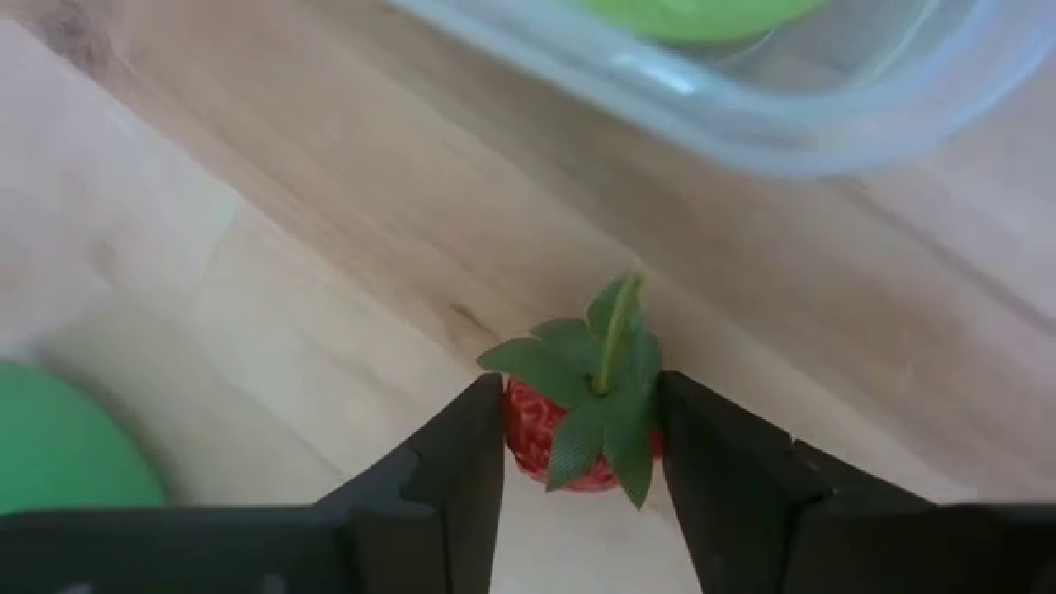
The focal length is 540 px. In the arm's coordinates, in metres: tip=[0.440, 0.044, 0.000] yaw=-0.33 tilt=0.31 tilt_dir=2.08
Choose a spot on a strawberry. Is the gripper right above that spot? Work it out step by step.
Strawberry: at (581, 368)
Where the gripper would land: (582, 391)
Gap right in the picture ≈ 0.001 m
Gap up in the picture ≈ 0.007 m
Picture right, in the arm's axes = (cos(yaw), sin(yaw)) = (cos(-0.33), sin(-0.33)) = (0.946, -0.324)
Picture up, in the arm's axes = (-sin(yaw), cos(yaw)) = (0.324, 0.946)
Move = gap right * picture right + gap up * picture up = 0.001 * (0.946, -0.324) + 0.007 * (0.324, 0.946) = (0.003, 0.006) m
Goal = tip + move = (0.440, 0.044) + (0.003, 0.006) = (0.443, 0.050) m
Length of the move = sqrt(0.003^2 + 0.006^2) = 0.007 m
Lined up (within 0.02 m)? 0.007 < 0.02, so yes
